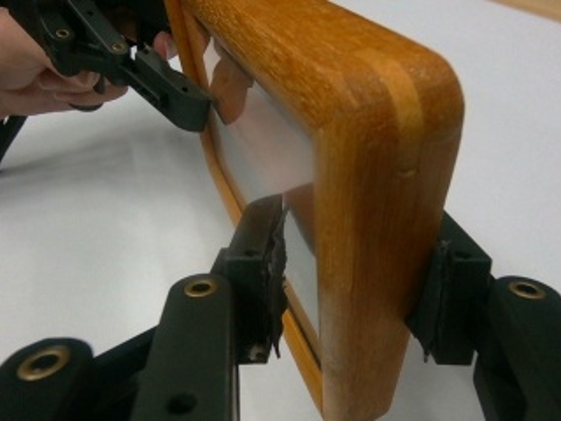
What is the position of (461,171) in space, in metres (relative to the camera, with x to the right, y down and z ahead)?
(0.110, -0.024, 0.225)

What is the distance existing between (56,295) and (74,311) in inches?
0.79

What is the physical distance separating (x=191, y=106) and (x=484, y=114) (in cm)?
20.0

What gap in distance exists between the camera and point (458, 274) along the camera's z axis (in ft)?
0.23

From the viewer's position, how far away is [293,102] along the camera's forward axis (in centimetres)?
6.3

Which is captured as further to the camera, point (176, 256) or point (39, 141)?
point (39, 141)

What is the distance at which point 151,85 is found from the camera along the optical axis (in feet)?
0.58

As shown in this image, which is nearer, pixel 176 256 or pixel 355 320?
pixel 355 320

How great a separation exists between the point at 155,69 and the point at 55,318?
0.484 feet

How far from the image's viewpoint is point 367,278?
0.226 ft

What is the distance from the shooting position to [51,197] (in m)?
0.30

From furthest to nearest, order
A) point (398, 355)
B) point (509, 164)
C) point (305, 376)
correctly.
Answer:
1. point (509, 164)
2. point (305, 376)
3. point (398, 355)

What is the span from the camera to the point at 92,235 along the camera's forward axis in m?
0.26

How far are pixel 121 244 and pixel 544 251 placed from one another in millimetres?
238

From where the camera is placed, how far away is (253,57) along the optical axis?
3.14 inches

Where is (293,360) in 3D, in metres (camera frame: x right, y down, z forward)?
(0.006, 0.068, 0.172)

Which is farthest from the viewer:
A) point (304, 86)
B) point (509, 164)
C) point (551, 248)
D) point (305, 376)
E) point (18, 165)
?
point (18, 165)

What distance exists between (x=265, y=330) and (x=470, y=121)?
239 millimetres

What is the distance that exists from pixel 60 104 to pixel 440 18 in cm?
35.4

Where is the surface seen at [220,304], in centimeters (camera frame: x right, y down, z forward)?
(-1.0, 1.6, 6.6)

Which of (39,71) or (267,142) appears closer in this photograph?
(267,142)

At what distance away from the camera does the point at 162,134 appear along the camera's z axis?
1.073 ft

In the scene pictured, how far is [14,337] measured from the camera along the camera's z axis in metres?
0.21
